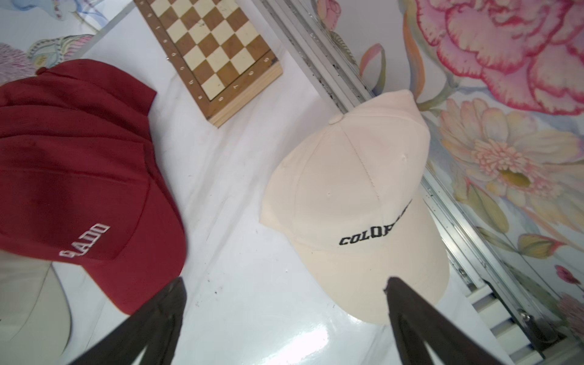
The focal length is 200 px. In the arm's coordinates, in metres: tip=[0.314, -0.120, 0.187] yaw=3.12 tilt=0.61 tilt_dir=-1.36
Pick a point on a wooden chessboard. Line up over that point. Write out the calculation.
Wooden chessboard: at (226, 64)
Spot straight below the gripper: (305, 239)
Error right in the picture ≈ -0.106 m
Error up in the picture ≈ 0.211 m
Picture right, in the arm's axes = (cos(yaw), sin(yaw)) = (cos(3.12), sin(3.12)) = (-1.000, 0.022)
Picture up, in the arm's axes = (-sin(yaw), cos(yaw)) = (-0.022, -1.000)
Move = error right * picture right + error up * picture up = -0.106 * (-1.000, 0.022) + 0.211 * (-0.022, -1.000) = (0.101, -0.213) m
New position = tip + move = (0.314, -0.120) + (0.101, -0.213) = (0.415, -0.333) m
Length of the move = sqrt(0.101^2 + (-0.213)^2) = 0.236 m
Lined up before the move (within 0.02 m)? 0.236 >= 0.02, so no
